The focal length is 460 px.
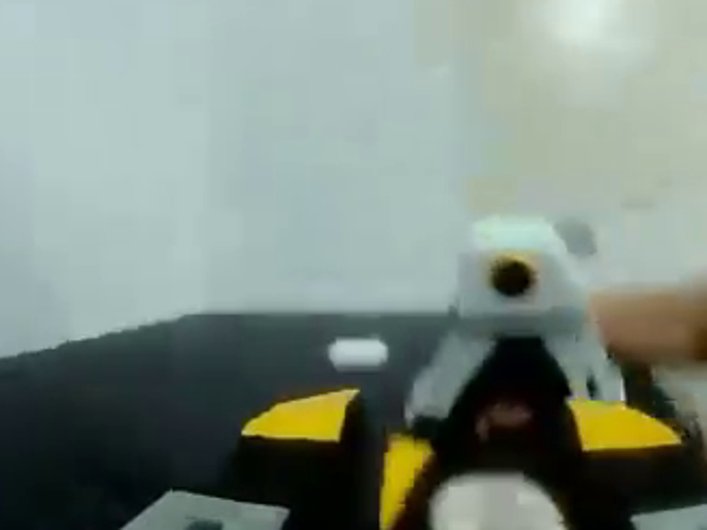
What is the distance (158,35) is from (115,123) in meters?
0.180

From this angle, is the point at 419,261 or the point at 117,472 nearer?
the point at 117,472

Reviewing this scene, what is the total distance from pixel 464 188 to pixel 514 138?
11.7 cm

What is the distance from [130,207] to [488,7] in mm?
698

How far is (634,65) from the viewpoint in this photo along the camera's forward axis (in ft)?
2.014

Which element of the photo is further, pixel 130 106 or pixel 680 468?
pixel 130 106

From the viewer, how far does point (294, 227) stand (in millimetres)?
828

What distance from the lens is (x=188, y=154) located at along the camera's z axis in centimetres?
79.4

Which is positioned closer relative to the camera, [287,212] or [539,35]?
[539,35]

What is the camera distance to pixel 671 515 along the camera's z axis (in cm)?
5.4

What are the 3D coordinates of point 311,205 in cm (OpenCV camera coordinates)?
(-7.6, -10.3, 81.4)

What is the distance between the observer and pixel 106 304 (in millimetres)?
639

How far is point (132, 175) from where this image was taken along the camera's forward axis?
0.676 metres

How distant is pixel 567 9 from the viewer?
0.640m

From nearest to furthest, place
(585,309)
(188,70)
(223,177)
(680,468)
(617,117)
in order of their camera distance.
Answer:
(680,468) < (585,309) < (617,117) < (188,70) < (223,177)

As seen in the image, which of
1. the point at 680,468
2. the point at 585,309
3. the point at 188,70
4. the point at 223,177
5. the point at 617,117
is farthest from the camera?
the point at 223,177

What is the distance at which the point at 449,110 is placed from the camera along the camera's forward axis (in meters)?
0.723

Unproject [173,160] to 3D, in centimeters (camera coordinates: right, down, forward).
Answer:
(-32.8, -17.0, 75.9)

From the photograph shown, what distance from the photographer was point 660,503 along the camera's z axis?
5.8 centimetres

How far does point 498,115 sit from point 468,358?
0.569 meters

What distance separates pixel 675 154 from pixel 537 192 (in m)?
0.257

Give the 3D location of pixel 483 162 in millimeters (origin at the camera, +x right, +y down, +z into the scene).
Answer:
(212, -167, 713)

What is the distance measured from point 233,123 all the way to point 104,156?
0.303 meters
